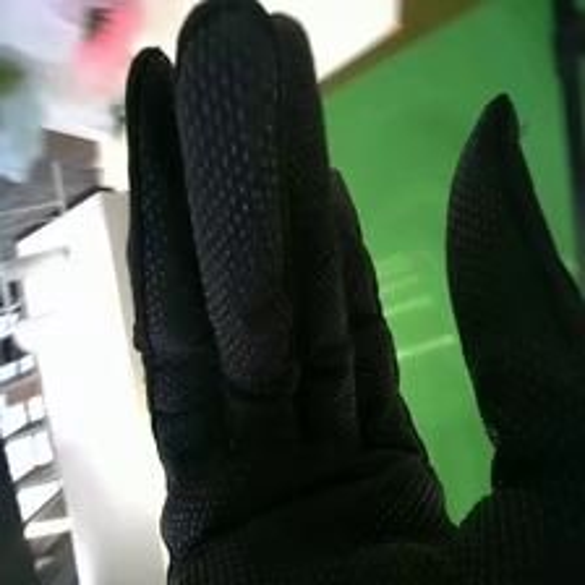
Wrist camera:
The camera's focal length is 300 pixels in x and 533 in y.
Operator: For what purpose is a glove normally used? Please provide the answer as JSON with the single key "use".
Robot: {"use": "covering and protecting the hand"}
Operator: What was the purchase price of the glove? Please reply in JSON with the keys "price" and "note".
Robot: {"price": null, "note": "The purchase price cannot be determined from the photo."}
Operator: closer to camera: the blurred pink bloom @ column 108, row 43 or the point at column 144, row 481?
Robot: the blurred pink bloom @ column 108, row 43
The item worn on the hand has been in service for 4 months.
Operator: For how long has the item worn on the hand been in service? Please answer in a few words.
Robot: 4 months
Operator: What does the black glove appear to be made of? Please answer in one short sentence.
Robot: The black glove appears to be made of a textured fabric.
Operator: Depth estimate for the point at column 95, row 468, please. (in centimetres)
Robot: 287 cm
